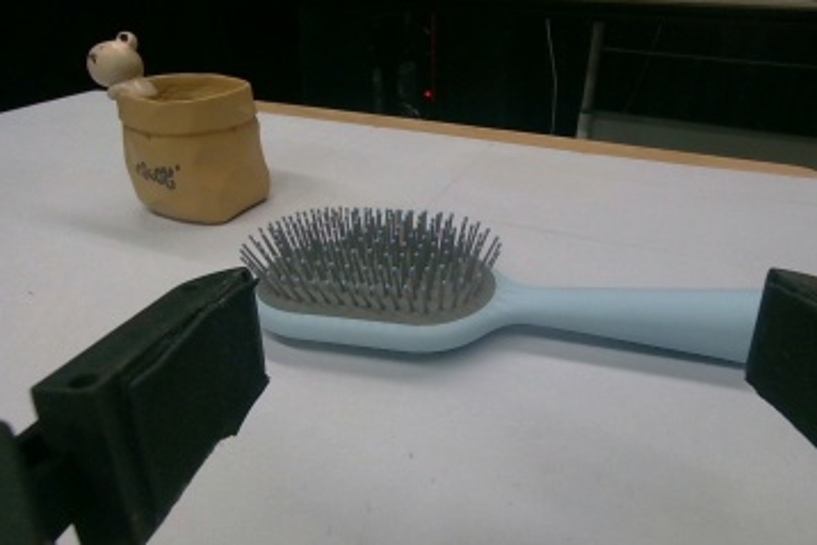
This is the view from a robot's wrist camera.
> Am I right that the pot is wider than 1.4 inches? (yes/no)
yes
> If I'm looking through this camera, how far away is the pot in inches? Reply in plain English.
11.3 inches or so.
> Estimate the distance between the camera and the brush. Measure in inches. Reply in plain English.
Approximately 8.5 inches.
